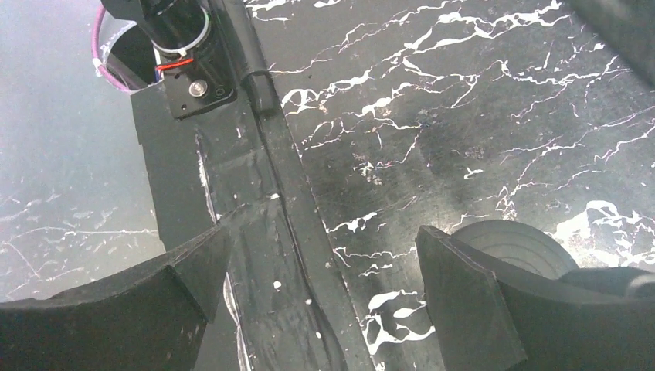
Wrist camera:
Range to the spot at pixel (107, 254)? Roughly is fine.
The depth of the spot at pixel (107, 254) is 31cm.

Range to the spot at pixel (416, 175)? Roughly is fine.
The depth of the spot at pixel (416, 175) is 29cm.

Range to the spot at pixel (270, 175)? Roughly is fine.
The depth of the spot at pixel (270, 175) is 31cm.

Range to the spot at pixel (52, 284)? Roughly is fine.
The depth of the spot at pixel (52, 284) is 31cm.

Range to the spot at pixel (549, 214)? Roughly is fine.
The depth of the spot at pixel (549, 214) is 26cm.

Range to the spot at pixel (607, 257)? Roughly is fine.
The depth of the spot at pixel (607, 257) is 24cm.

